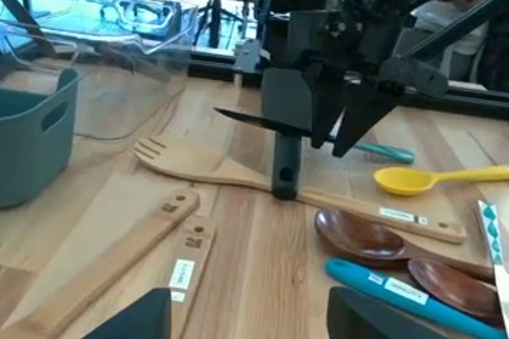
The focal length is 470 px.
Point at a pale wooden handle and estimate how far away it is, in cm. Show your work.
Position in the image: (448, 231)
Edge pixels: (297, 196), (464, 234)
Span in pixels = sqrt((464 - 297)**2 + (234 - 196)**2) = 171 px
True span ~ 14.3 cm
Distance from the camera = focal length * true span / span in pixels = 470 * 14.3 / 171 = 39.3 cm
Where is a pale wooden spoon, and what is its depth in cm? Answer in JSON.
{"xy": [182, 159], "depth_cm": 45.8}
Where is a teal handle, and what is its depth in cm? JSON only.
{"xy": [391, 152], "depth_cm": 51.2}
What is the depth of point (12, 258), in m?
0.316
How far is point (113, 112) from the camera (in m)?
0.520
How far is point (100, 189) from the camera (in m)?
0.404
